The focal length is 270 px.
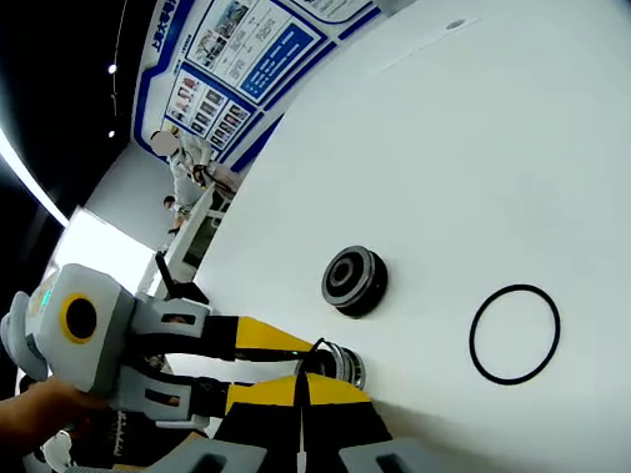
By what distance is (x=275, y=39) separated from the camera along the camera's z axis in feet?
6.008

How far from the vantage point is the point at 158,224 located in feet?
12.064

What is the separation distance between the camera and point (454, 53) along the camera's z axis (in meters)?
0.236

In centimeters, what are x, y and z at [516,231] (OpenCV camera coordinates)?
(10.1, -0.4, 10.5)

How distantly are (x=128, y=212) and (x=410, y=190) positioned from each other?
4437 mm

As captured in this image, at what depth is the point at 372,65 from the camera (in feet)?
1.474

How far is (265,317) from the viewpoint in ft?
0.809

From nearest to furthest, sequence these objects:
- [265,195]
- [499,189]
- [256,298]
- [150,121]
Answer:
[499,189]
[256,298]
[265,195]
[150,121]

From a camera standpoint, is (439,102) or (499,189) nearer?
(499,189)

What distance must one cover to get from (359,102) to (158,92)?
3417 millimetres

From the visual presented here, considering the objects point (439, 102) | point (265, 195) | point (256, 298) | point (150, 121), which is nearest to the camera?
point (439, 102)

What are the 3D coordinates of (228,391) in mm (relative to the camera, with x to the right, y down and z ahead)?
(-45, 81, 116)

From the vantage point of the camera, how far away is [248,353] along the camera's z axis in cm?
13.3

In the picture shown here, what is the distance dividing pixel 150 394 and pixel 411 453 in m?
0.143

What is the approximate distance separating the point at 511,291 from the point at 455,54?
0.299 metres

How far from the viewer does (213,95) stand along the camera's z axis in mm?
2543

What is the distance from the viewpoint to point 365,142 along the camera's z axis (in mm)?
284

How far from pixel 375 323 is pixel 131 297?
16.1 cm

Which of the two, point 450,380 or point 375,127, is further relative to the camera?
point 375,127

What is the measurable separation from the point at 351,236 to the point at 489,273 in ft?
0.392

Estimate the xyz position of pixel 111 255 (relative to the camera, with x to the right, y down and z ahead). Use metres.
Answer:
(-3.069, 0.239, 3.119)

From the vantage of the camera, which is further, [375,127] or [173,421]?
[375,127]

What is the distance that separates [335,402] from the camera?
7.6cm
